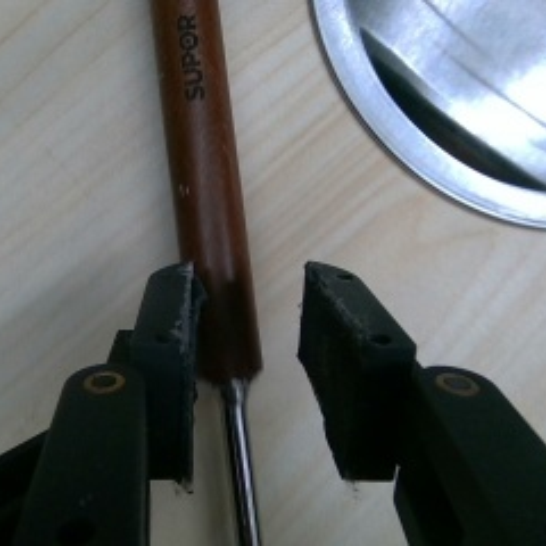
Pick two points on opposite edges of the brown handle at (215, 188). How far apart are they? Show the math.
Physical size ~ 1.7 cm
Opposite edges: (174, 193), (240, 185)
Size in pixels = sqrt((240 - 174)**2 + (193 - 185)**2) = 66 px
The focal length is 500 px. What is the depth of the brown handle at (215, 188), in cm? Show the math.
Distance from the camera = focal length * physical size / size in pixels = 500 * 1.7 / 66 = 12.9 cm
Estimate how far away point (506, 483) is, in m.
0.052
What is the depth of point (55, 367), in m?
0.130
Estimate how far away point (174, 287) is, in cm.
9.1
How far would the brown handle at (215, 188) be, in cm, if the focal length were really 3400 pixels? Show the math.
Distance from the camera = focal length * physical size / size in pixels = 3400 * 1.7 / 66 = 87.6 cm
